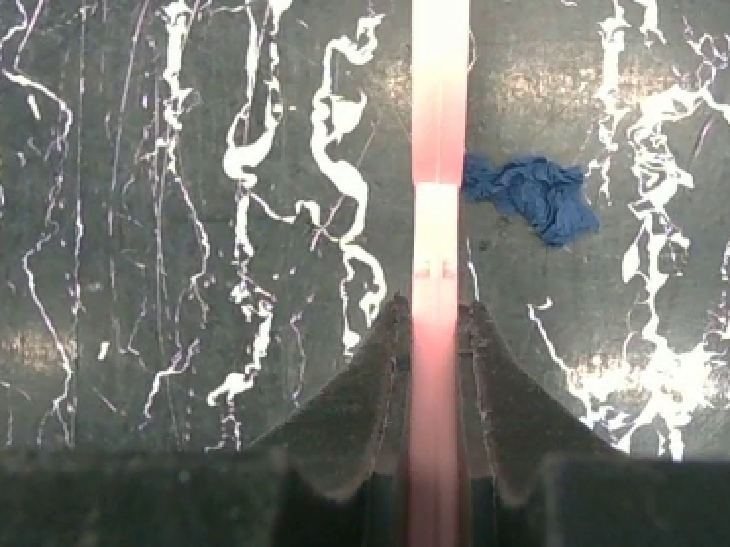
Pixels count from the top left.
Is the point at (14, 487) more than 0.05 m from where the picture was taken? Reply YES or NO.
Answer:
NO
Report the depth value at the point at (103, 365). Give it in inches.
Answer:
approx. 14.4 in
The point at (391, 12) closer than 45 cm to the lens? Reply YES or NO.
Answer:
YES
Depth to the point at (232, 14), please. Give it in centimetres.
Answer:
approx. 33.7 cm
